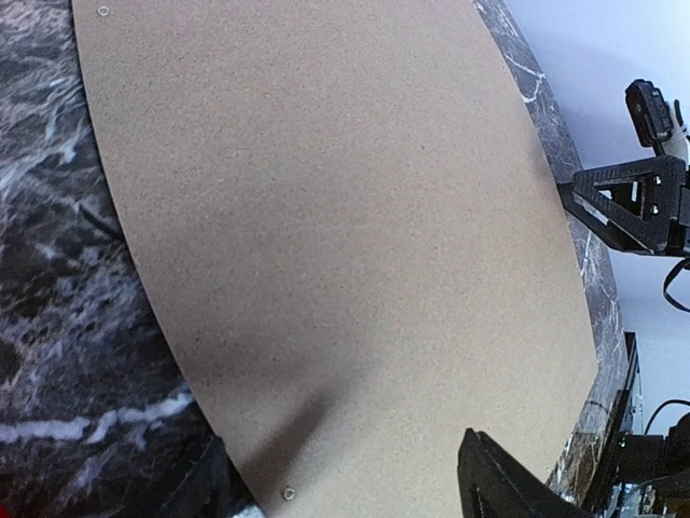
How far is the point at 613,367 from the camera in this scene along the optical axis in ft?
1.130

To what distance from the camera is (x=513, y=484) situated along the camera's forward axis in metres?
0.062

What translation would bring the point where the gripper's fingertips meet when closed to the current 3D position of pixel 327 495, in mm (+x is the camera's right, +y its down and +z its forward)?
(-5, 28, 19)

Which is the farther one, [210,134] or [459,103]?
[459,103]

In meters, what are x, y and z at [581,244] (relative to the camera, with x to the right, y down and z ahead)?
(0.240, -0.016, 0.306)

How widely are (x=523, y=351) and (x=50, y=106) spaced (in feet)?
0.823

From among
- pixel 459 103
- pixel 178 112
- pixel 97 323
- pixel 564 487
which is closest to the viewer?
pixel 97 323

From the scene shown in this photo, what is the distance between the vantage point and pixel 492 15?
29.4 centimetres

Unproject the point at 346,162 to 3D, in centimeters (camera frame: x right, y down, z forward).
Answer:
(0.4, -3.8, 14.0)

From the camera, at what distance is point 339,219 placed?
0.438ft

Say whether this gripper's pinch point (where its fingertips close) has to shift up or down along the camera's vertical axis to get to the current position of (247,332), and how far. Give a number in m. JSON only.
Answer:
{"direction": "up", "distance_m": 0.032}

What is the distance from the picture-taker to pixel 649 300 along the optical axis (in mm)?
407

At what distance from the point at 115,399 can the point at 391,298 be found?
103 mm

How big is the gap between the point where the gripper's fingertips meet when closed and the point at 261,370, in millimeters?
36

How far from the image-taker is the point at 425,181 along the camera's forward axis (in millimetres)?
166

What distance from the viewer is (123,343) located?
8.7cm

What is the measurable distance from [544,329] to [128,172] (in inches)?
9.82

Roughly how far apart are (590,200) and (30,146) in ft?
0.980

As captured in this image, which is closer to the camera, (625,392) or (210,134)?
(210,134)

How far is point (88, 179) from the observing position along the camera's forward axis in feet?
0.285

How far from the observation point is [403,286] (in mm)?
147

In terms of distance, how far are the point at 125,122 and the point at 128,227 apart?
0.033 metres

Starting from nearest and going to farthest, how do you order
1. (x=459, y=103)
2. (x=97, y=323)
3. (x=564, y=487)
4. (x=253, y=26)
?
(x=97, y=323)
(x=253, y=26)
(x=459, y=103)
(x=564, y=487)

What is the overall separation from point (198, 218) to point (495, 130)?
0.664 feet

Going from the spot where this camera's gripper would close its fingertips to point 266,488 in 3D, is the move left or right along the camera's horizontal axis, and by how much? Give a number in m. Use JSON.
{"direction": "left", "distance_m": 0.024}

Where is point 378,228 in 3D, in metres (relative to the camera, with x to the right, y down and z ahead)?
(0.017, -0.013, 0.144)

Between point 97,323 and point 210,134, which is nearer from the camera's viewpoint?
point 97,323
